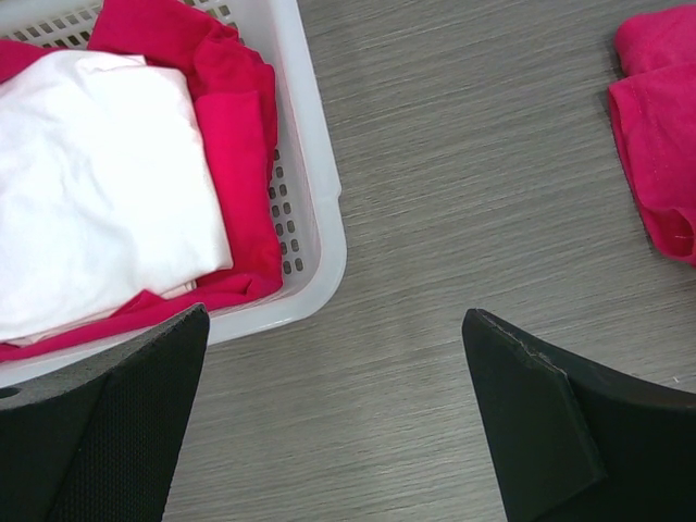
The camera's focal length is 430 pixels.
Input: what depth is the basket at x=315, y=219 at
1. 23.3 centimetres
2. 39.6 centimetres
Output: 1.
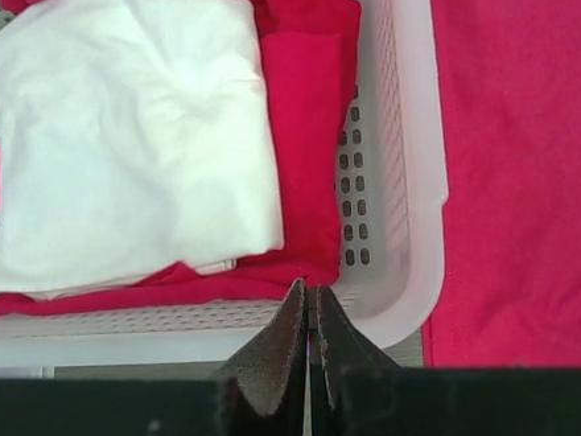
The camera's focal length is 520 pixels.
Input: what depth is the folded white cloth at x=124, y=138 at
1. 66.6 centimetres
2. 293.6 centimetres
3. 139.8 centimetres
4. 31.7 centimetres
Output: 4.
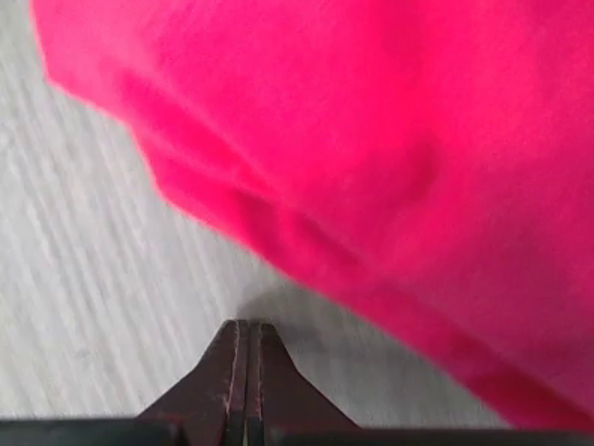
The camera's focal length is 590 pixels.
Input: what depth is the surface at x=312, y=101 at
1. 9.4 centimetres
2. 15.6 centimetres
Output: 1.
